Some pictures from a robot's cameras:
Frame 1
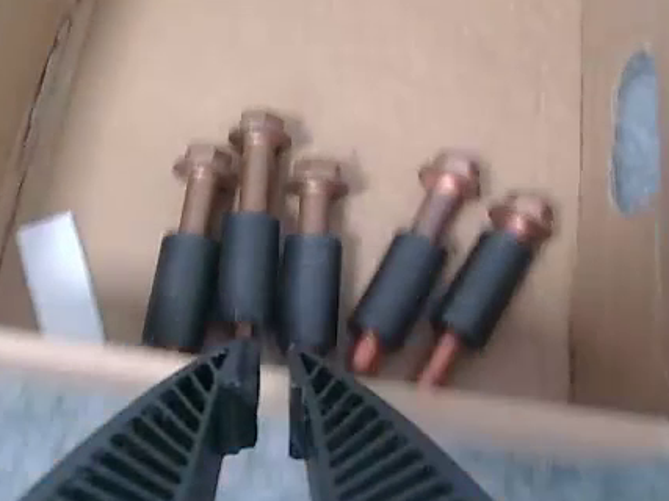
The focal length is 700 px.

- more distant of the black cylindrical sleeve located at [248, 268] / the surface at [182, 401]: The black cylindrical sleeve located at [248, 268]
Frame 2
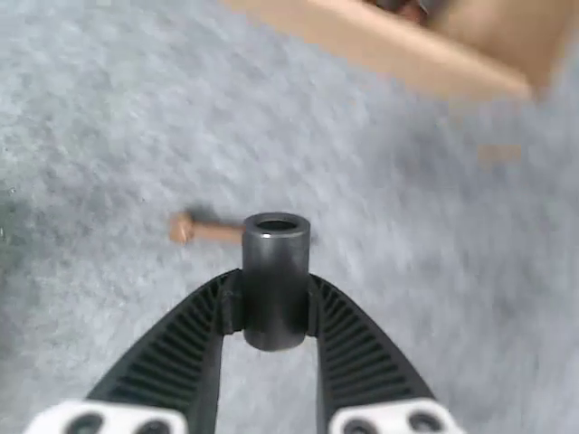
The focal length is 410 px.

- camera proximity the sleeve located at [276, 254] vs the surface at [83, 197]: The sleeve located at [276, 254]
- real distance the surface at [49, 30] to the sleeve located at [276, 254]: 17.2 centimeters
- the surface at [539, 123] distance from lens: 22.1 centimeters
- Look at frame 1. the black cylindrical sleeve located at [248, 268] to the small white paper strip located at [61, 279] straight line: 6.3 centimeters
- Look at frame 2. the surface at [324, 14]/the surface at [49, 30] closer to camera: The surface at [324, 14]
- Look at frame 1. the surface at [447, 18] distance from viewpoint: 26.1 centimeters
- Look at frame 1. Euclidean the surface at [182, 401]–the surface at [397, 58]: 17.7 centimeters
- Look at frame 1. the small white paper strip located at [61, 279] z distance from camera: 22.3 centimeters
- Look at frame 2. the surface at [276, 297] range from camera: 11.8 centimeters
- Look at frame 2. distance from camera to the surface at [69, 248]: 22.0 centimeters
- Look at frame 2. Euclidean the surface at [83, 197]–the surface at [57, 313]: 6.9 centimeters
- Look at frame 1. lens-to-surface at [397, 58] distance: 25.5 centimeters
